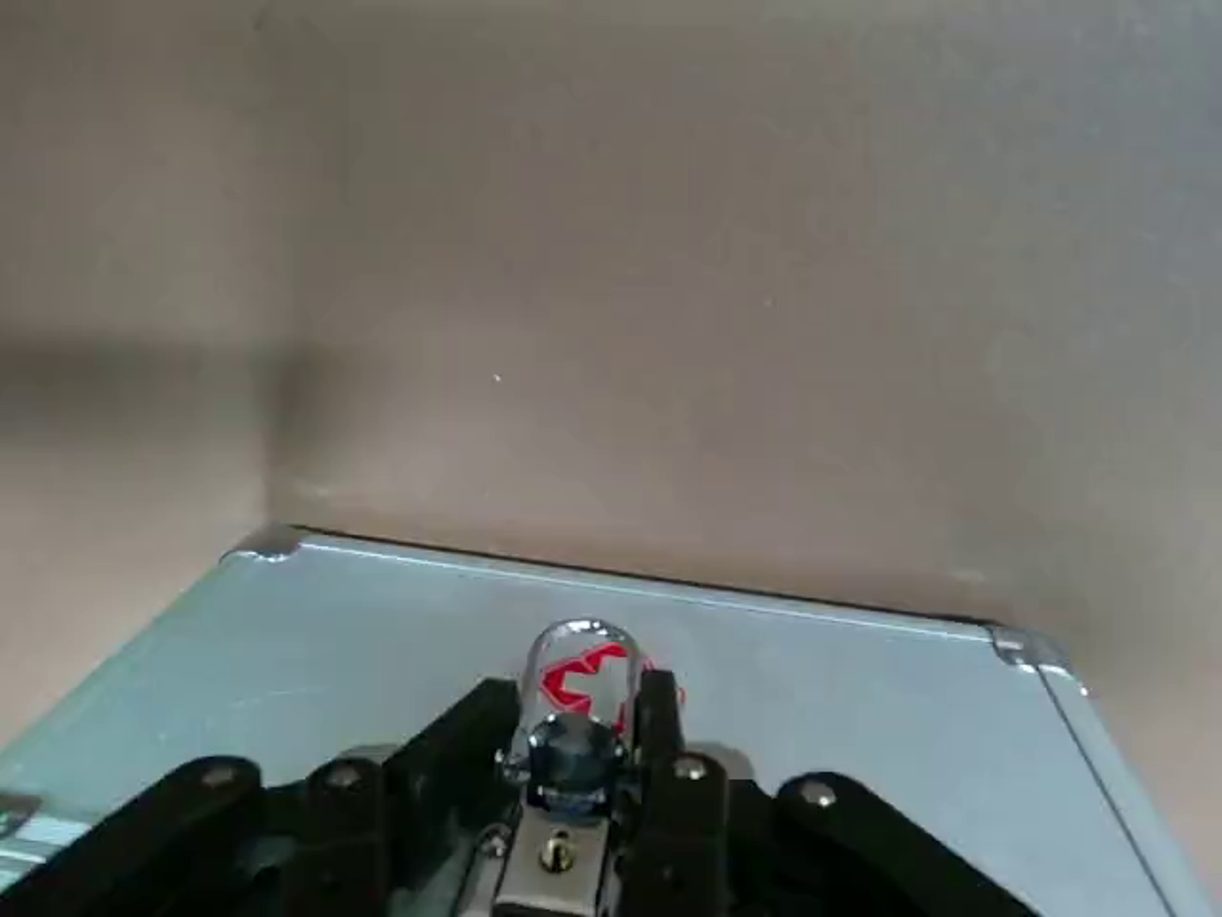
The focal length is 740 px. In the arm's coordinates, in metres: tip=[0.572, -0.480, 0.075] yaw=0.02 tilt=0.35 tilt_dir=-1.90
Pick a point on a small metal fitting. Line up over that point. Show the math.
Small metal fitting: pixel (571, 755)
Where the gripper would land: (575, 709)
Offset right in the picture ≈ 0.004 m
Offset up in the picture ≈ 0.010 m, after correcting for the viewing angle (in raw pixels, the point is below the landing spot)
Picture right, in the arm's axes = (cos(yaw), sin(yaw)) = (cos(0.02), sin(0.02)) = (1.000, 0.020)
Picture up, in the arm's axes = (-sin(yaw), cos(yaw)) = (-0.020, 1.000)
Move = offset right * picture right + offset up * picture up = 0.004 * (1.000, 0.020) + 0.010 * (-0.020, 1.000) = (0.004, 0.010) m
New position = tip + move = (0.572, -0.480) + (0.004, 0.010) = (0.576, -0.470) m
Distance to move = sqrt(0.004^2 + 0.010^2) = 0.011 m
Already lined up (within 0.02 m)? 0.011 < 0.02, so yes
